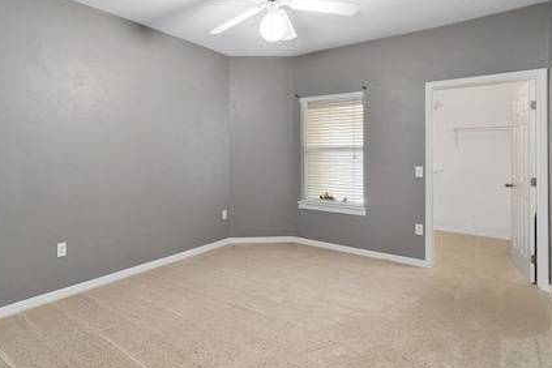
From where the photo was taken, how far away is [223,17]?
350 centimetres

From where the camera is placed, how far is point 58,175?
302 cm

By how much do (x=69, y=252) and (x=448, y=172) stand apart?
554 centimetres

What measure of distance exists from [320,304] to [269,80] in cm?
307

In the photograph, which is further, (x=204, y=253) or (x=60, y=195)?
(x=204, y=253)

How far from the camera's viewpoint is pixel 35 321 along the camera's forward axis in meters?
2.66

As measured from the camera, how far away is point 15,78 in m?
2.65

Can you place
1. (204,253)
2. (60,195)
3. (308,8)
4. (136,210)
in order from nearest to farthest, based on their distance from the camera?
(308,8)
(60,195)
(136,210)
(204,253)

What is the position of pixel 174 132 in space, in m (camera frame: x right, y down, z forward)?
(-1.21, -0.61, 4.16)

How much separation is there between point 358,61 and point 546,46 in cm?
179

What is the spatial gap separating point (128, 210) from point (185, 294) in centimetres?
107

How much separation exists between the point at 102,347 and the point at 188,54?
327cm

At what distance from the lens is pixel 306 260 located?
4.43m

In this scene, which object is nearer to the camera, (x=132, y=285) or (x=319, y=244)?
(x=132, y=285)

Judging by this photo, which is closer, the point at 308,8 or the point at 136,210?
the point at 308,8

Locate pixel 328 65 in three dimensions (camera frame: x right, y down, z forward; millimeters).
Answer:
(666, -1568, 4787)

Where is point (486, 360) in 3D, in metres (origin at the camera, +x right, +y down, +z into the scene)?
(1.25, 1.05, 2.49)

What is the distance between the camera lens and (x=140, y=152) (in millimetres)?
3768

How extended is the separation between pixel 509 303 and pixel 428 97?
2.11 metres

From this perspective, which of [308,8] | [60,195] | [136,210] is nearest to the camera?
[308,8]

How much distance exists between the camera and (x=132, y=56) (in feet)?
11.7

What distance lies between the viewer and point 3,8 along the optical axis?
2.53m

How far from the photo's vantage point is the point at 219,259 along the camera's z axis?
4.39 metres
